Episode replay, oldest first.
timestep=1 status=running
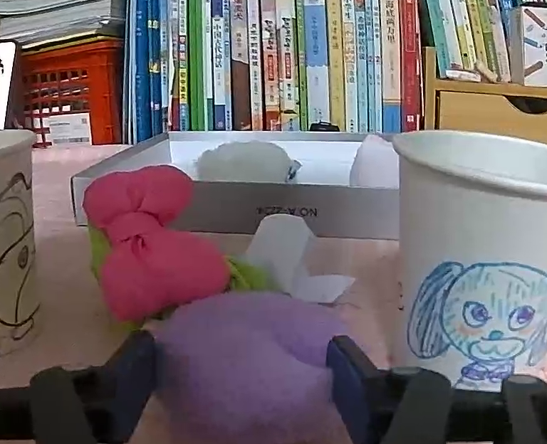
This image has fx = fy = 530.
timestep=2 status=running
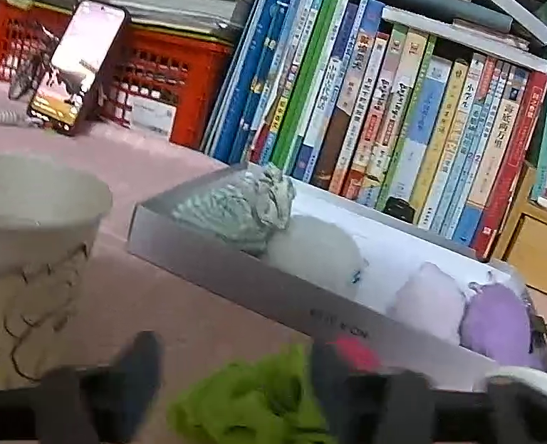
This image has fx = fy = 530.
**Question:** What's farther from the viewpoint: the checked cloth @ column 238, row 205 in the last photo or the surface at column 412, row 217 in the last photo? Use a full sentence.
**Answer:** Checking the checked cloth @ column 238, row 205 in the last photo against the surface at column 412, row 217 in the last photo, the farther from the camera turns out to be the surface at column 412, row 217 in the last photo.

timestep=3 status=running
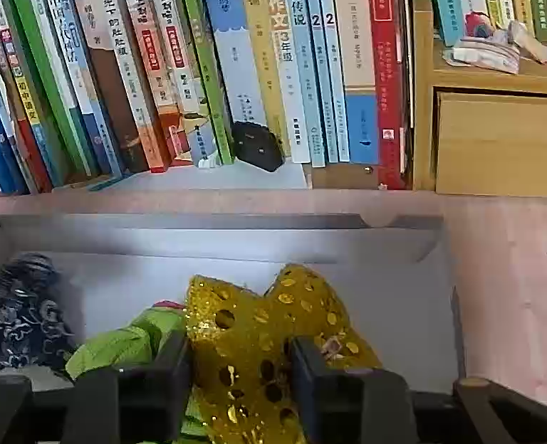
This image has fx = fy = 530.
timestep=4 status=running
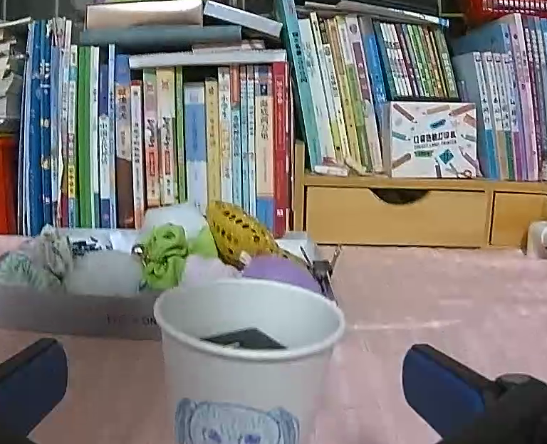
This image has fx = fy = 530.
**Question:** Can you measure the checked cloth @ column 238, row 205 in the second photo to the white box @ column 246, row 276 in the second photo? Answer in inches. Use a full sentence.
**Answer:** Between the checked cloth @ column 238, row 205 in the second photo and the white box @ column 246, row 276 in the second photo, the distance is 2.0 in.

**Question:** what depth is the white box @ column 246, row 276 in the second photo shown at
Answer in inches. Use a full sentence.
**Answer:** In camera coordinates, the white box @ column 246, row 276 in the second photo shown has a depth of 12.6 in.

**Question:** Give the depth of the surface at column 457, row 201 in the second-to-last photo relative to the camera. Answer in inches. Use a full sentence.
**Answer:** The z-distance from the camera to the surface at column 457, row 201 in the second-to-last photo is 13.1 in.

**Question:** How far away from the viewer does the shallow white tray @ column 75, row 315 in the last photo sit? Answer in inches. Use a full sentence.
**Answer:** The camera depth at the shallow white tray @ column 75, row 315 in the last photo is 14.2 in.

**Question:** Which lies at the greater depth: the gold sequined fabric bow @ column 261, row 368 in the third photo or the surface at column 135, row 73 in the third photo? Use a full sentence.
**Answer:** Depth comparison of the gold sequined fabric bow @ column 261, row 368 in the third photo and the surface at column 135, row 73 in the third photo: the farther is the surface at column 135, row 73 in the third photo.

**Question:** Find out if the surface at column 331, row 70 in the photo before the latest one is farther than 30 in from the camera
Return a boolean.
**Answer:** False

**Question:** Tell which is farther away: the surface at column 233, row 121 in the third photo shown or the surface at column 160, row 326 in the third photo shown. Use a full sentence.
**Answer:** For the surface at column 233, row 121 in the third photo shown versus the surface at column 160, row 326 in the third photo shown, the deeper object is the surface at column 233, row 121 in the third photo shown.

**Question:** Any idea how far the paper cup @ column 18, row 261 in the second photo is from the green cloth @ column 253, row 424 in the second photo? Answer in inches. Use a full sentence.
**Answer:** The paper cup @ column 18, row 261 in the second photo and the green cloth @ column 253, row 424 in the second photo sit about 4.0 in from each other.

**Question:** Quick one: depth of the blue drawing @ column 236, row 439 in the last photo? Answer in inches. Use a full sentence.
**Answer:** The blue drawing @ column 236, row 439 in the last photo appears at a camera distance of 7.3 in.

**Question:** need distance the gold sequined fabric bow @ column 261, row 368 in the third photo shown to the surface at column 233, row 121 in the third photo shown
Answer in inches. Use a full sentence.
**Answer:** The Euclidean distance from the gold sequined fabric bow @ column 261, row 368 in the third photo shown to the surface at column 233, row 121 in the third photo shown measures 11.4 in.

